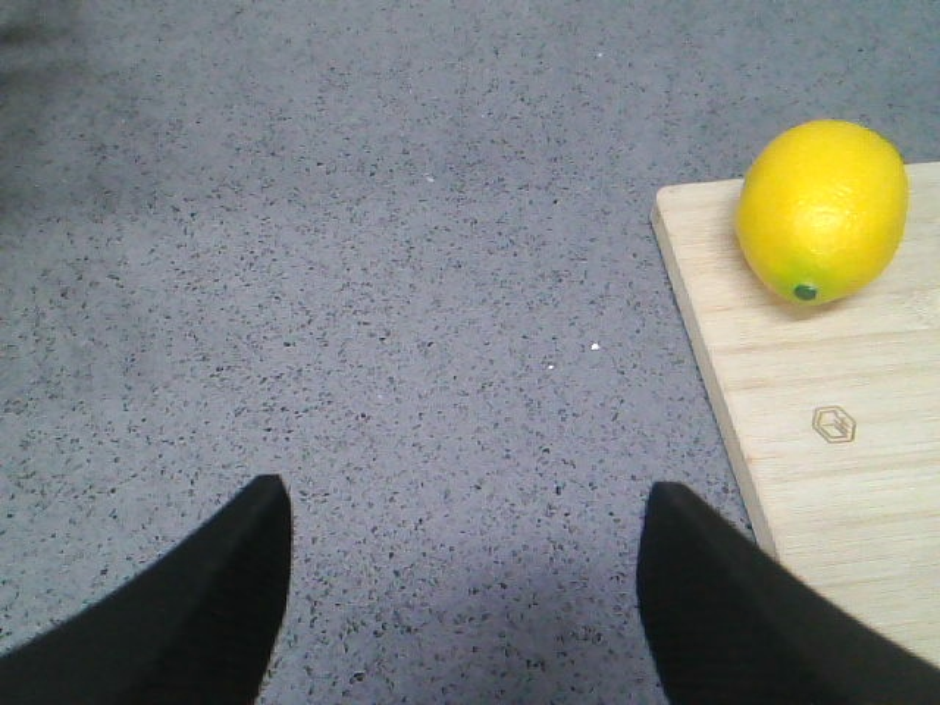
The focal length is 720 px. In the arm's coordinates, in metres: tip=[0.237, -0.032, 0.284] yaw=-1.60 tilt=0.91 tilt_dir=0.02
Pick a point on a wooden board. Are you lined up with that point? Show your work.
Wooden board: at (824, 395)
Going straight down, the gripper lands at: (477, 668)
Offset right in the picture ≈ 0.144 m
Offset up in the picture ≈ 0.104 m
Picture right, in the arm's axes = (cos(yaw), sin(yaw)) = (cos(-1.60), sin(-1.60)) = (-0.029, -1.000)
Picture up, in the arm's axes = (-sin(yaw), cos(yaw)) = (1.000, -0.029)
Move = offset right × picture right + offset up × picture up = 0.144 × (-0.029, -1.000) + 0.104 × (1.000, -0.029) = (0.100, -0.147) m
New position = tip + move = (0.237, -0.032) + (0.100, -0.147) = (0.337, -0.179) m
Length of the move = √(0.100² + (-0.147)²) = 0.178 m
Lined up (within 0.02 m)? 0.178 ≥ 0.02, so no
